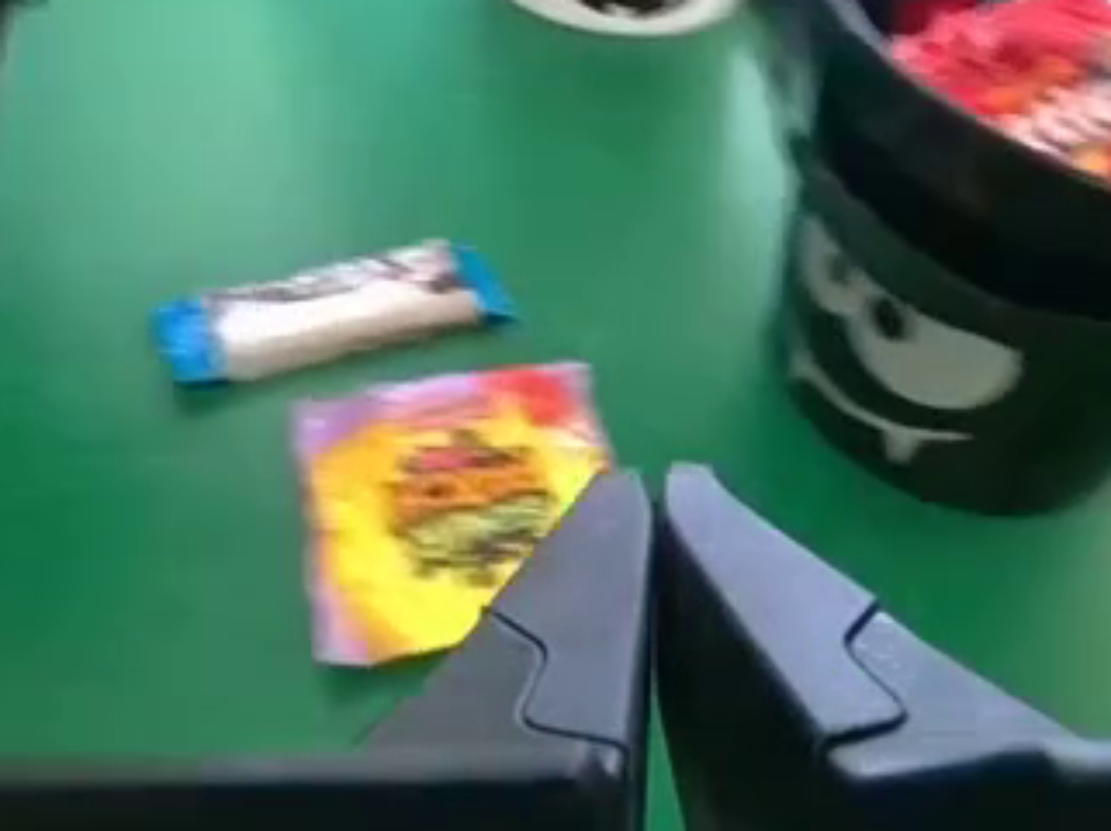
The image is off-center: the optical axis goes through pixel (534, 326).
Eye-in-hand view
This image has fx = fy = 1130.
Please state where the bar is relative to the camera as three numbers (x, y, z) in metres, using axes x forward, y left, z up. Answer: 0.305, 0.059, 0.003
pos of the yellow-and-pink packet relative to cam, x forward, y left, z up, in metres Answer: 0.265, 0.027, -0.040
